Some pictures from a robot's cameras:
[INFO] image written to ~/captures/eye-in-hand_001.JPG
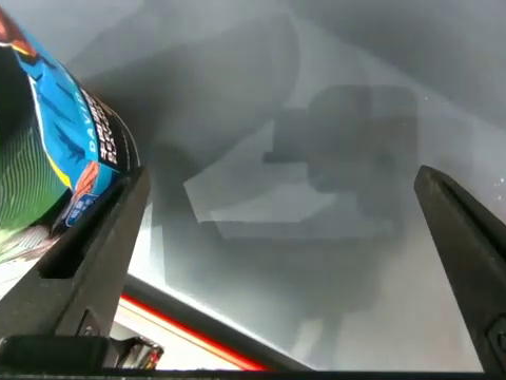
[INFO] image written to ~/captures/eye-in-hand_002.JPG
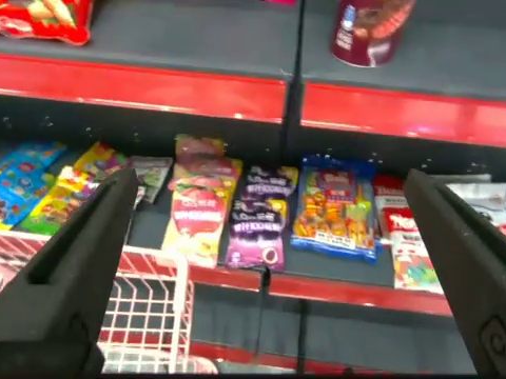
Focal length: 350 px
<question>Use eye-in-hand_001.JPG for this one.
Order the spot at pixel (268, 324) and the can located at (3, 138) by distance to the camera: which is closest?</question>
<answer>The can located at (3, 138).</answer>
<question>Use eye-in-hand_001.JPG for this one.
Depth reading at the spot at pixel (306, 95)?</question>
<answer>~15.7 centimetres.</answer>
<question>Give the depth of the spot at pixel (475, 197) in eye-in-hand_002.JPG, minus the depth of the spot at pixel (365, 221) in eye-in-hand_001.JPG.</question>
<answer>54.1 centimetres.</answer>
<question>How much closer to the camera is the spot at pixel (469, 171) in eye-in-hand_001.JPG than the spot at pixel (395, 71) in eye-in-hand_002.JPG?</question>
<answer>16.2 centimetres.</answer>
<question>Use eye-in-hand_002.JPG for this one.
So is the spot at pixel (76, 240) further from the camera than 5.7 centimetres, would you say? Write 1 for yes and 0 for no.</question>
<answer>1</answer>
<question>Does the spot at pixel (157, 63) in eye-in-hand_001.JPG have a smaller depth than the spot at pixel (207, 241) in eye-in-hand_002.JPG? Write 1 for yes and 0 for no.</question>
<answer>1</answer>
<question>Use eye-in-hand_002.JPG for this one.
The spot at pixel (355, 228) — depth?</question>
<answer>~65.7 centimetres.</answer>
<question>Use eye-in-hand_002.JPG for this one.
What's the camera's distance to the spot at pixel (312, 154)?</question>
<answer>~77.8 centimetres.</answer>
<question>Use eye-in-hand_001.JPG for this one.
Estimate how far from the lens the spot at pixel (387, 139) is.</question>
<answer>~15.7 centimetres.</answer>
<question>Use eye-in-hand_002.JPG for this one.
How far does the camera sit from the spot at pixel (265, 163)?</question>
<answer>~80.9 centimetres.</answer>
